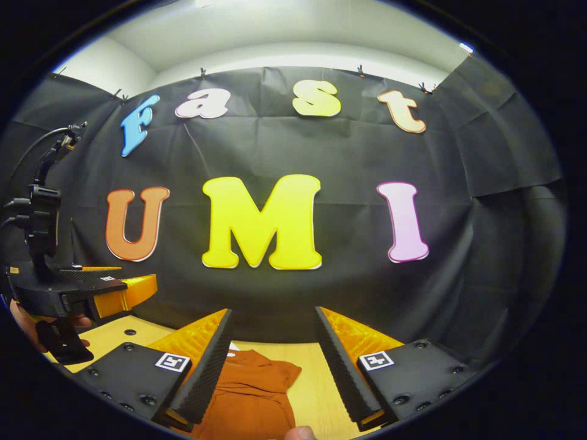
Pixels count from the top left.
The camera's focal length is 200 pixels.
Is pixel 214,110 nearer the camera than the black cloth wall seen at 261,294 is? Return a boolean.
=> False
How far does the black cloth wall seen at 261,294 sit from pixel 335,220?
=> Roughly 33.1 cm in a straight line.
Can you tell if pixel 217,330 is more than 20 cm away from the camera? Return a boolean.
=> False
How far into the scene is pixel 335,220, counting from the camera?
=> It's 57.1 cm away.
How far off is pixel 389,287 from whoever took this picture?
=> 57.3 cm or so.
Give me the depth of pixel 293,341.
=> Looks like 58.2 cm.
distance from camera to pixel 342,190?
=> Roughly 59.1 cm.
What's the depth of pixel 293,112 in this frame?
=> The depth is 65.4 cm.
